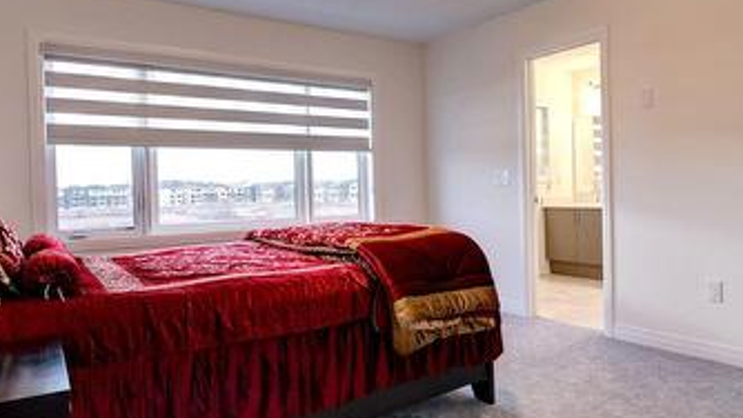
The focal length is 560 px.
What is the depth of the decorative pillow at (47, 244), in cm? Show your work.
Endpoints: (22, 251), (66, 246)
Real size ≈ 17.5 cm
Apparent size = √((66 − 22)² + (251 − 246)²) = 44 px
Distance from the camera = focal length × real size / apparent size = 560 × 17.5 / 44 = 222.7 cm
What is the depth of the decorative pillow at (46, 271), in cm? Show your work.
Endpoints: (19, 273), (78, 273)
Real size ≈ 17.1 cm
Apparent size = 78 − 19 = 59 px
Distance from the camera = focal length × real size / apparent size = 560 × 17.1 / 59 = 162.3 cm
